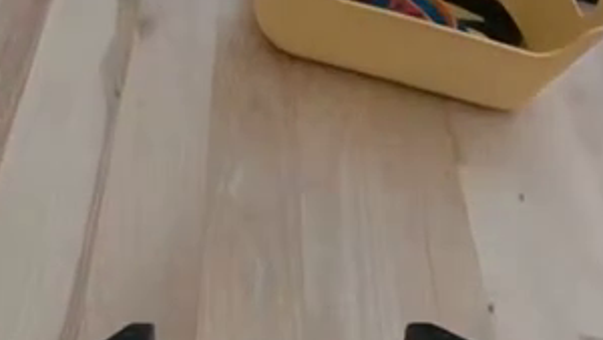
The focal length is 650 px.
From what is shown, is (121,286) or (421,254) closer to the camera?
(121,286)

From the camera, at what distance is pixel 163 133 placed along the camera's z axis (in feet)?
1.04

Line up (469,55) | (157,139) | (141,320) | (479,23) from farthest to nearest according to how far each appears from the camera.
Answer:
1. (479,23)
2. (469,55)
3. (157,139)
4. (141,320)

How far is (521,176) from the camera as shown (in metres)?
0.39

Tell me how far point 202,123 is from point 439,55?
0.454ft

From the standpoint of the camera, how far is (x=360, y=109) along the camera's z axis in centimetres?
38.0

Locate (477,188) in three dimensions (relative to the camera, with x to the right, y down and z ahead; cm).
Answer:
(9.4, 1.1, 37.1)

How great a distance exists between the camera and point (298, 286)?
0.29m

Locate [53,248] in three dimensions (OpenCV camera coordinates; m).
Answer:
(-0.102, 0.032, 0.257)

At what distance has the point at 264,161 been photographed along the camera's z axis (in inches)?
12.96

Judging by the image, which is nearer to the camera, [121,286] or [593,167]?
[121,286]

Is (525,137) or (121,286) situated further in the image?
(525,137)

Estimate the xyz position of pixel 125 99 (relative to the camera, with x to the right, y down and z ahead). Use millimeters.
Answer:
(-89, -35, 324)

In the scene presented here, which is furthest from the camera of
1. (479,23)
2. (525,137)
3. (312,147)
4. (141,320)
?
(479,23)

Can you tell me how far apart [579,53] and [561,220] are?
91 mm

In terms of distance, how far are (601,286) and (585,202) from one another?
0.06 m

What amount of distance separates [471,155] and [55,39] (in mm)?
237

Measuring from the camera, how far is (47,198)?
27.1cm

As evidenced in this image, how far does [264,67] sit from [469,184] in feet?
0.42

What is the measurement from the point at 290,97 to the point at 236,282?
12.7 centimetres

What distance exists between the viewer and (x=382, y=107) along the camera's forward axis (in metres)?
0.39

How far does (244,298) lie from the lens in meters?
0.27

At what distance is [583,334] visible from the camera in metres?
0.33
